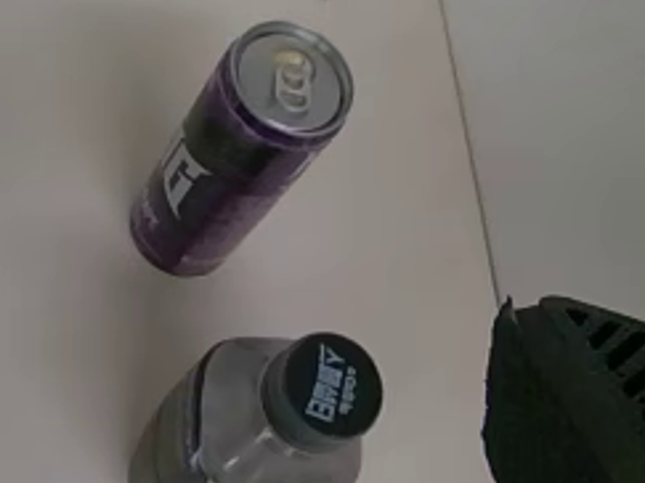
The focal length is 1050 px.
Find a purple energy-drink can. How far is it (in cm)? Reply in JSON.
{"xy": [272, 104], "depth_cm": 41.8}
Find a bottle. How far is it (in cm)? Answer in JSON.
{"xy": [248, 449], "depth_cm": 37.9}
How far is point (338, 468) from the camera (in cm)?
38.7
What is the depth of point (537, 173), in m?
0.58
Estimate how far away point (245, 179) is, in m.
0.45
